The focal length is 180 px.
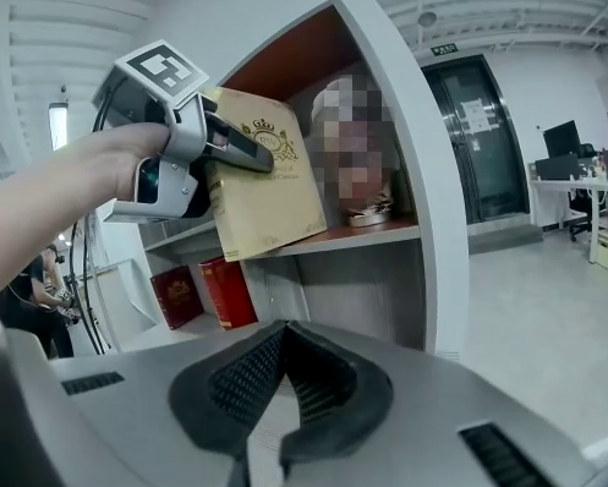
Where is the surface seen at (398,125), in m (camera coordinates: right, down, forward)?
(0.083, -0.100, 0.133)

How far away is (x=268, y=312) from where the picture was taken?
31.5 cm

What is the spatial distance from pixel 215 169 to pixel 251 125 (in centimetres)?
9.1

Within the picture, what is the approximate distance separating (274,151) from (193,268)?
0.609 metres

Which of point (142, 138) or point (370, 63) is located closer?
point (142, 138)

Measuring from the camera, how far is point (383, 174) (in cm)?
20.8

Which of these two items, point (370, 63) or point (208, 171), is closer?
point (370, 63)

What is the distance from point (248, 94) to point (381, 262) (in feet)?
1.126

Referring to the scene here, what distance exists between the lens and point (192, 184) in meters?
0.139

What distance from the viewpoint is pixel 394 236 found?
0.163 m

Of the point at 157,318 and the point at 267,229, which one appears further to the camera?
the point at 157,318

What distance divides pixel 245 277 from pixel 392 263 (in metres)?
0.246

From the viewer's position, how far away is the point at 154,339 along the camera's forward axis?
0.536 meters

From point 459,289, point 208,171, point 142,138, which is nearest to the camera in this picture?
point 142,138

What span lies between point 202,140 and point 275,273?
25.9cm

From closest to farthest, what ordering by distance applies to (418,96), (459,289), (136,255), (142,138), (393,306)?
(142,138), (418,96), (459,289), (393,306), (136,255)

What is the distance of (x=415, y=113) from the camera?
0.217m

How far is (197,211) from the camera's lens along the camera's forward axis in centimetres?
19.4

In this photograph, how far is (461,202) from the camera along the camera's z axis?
227mm

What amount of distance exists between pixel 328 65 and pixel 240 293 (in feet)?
1.308

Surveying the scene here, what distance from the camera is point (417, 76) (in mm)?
196

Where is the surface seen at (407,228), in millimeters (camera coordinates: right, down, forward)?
(94, -13, 156)

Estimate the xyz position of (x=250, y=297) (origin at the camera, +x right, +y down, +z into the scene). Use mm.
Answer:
(-92, 95, 306)
